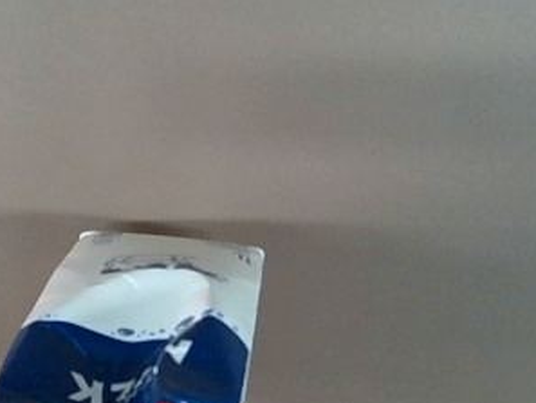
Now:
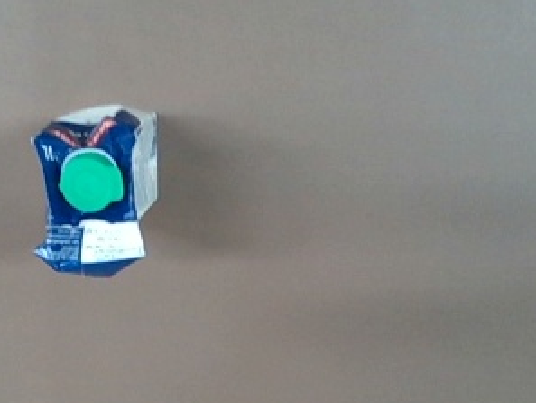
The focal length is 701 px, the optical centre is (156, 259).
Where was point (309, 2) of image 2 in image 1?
out of view
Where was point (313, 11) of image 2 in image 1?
out of view
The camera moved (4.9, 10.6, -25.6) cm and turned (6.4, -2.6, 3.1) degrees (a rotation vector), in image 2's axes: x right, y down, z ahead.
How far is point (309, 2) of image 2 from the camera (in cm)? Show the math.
In image 1: out of view, so can't triangulate
Depth by eye: about 53.4 cm
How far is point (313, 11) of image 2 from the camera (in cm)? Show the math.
In image 1: out of view, so can't triangulate
Depth by eye: about 53.5 cm
